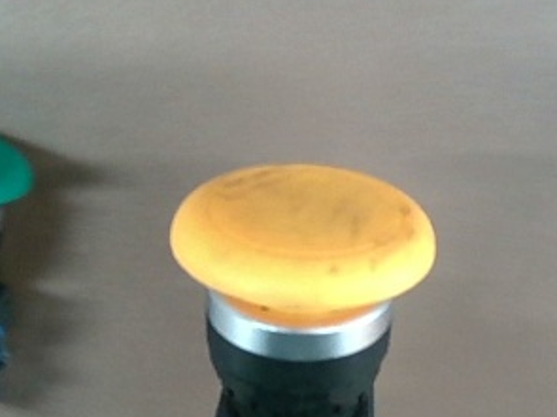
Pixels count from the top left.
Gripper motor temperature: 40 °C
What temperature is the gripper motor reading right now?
40 °C

Please report how much more distance separates the camera from pixel (197, 361) than from pixel (304, 214). Report lengths in inches. Answer in a sentence.
It's 3.3 inches deeper.

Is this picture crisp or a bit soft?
A bit soft and grainy.

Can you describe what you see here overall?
A rounded yellow-orange cap sits on a silver ring above a black base, in front of a plain grey-brown surface. At the left edge, part of a green rounded object is visible along with a dark shadow.

Tell me the distance from the viewpoint to the yellow-capped button at (303, 246). Report lengths in inches. Tell me briefly.
Roughly 4.3 inches.

I want to know how far pixel (193, 144) is from the camera. Report lengths in inches. Answer in a sentence.
Pixel (193, 144) sits about 7.3 inches away.

Give me the range from the camera to pixel (33, 391). Report lengths in inches. Tell me briefly.
Close to 8.2 inches.

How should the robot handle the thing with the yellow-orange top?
Approach slowly from above and press gently on the middle of the cap, since it looks like a push button.

